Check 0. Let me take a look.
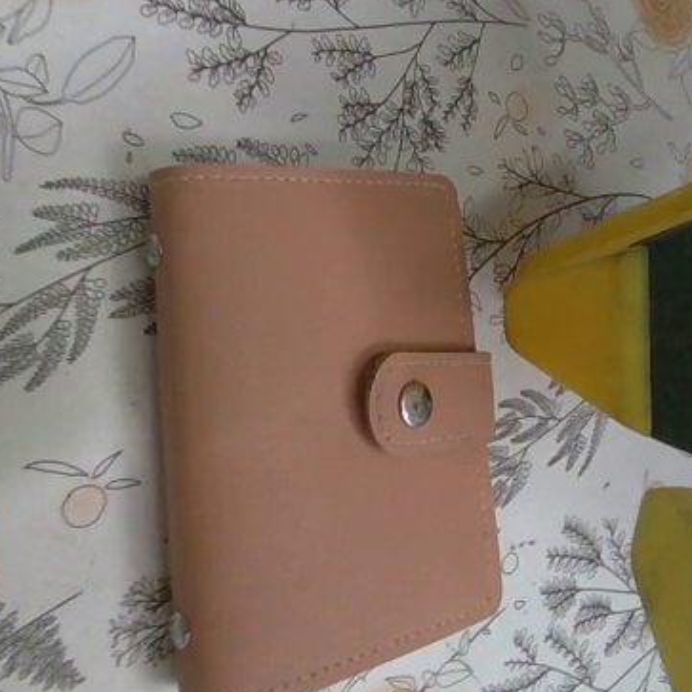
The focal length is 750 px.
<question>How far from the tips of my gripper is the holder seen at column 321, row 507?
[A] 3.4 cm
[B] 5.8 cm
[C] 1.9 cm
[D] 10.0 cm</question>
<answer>[B] 5.8 cm</answer>
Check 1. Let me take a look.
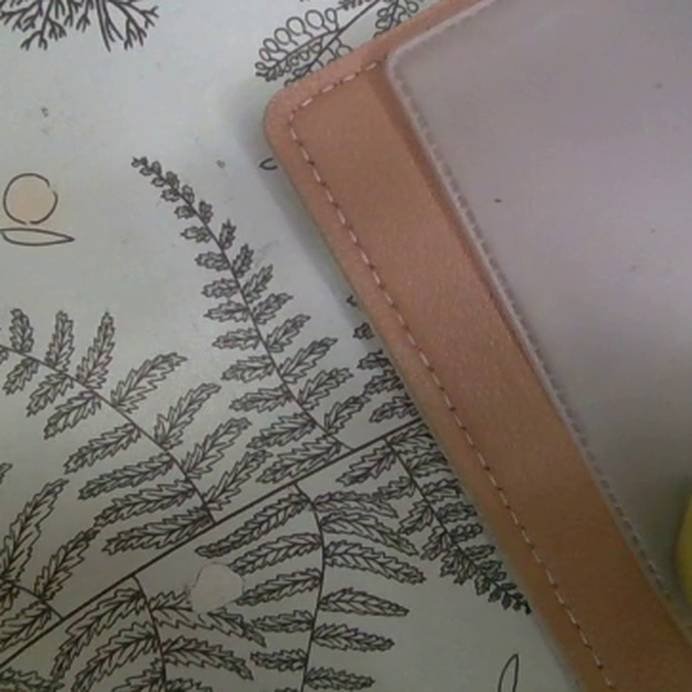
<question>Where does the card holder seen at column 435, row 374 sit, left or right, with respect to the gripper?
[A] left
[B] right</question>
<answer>[B] right</answer>
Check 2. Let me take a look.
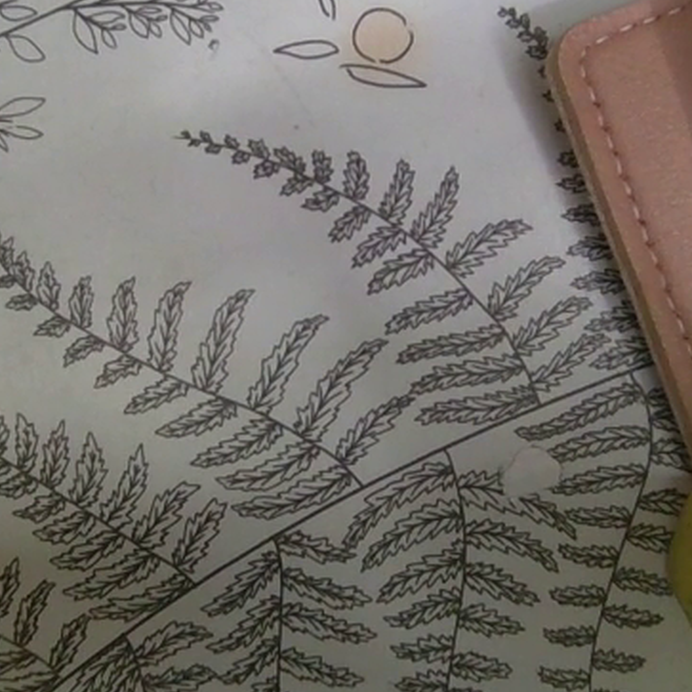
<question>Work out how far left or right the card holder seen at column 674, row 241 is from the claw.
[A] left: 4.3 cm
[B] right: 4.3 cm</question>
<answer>[B] right: 4.3 cm</answer>
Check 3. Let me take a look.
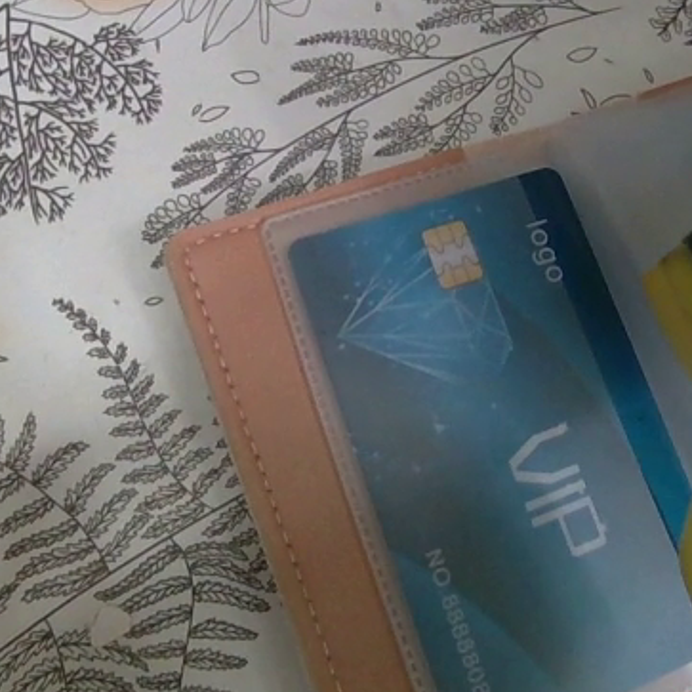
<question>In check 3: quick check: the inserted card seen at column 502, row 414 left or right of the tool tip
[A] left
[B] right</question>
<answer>[B] right</answer>
